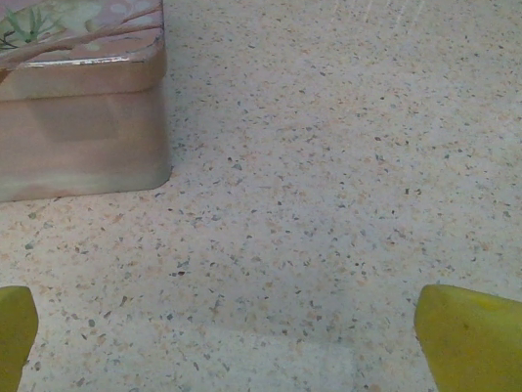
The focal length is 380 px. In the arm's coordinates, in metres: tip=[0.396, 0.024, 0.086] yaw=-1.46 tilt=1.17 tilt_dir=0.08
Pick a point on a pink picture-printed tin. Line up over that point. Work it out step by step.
Pink picture-printed tin: pixel (35, 62)
Going straight down, the gripper lands at: (214, 376)
Gap right in the picture: about -0.067 m
Gap up in the picture: about 0.083 m
Picture right, in the arm's axes = (cos(yaw), sin(yaw)) = (cos(-1.46), sin(-1.46)) = (0.111, -0.994)
Picture up, in the arm's axes = (-sin(yaw), cos(yaw)) = (0.994, 0.111)
Move = gap right * picture right + gap up * picture up = -0.067 * (0.111, -0.994) + 0.083 * (0.994, 0.111) = (0.075, 0.076) m
Goal = tip + move = (0.396, 0.024) + (0.075, 0.076) = (0.471, 0.100) m
Length of the move = sqrt(0.075^2 + 0.076^2) = 0.107 m
Lined up to begin with (within 0.02 m)? 0.107 >= 0.02, so no
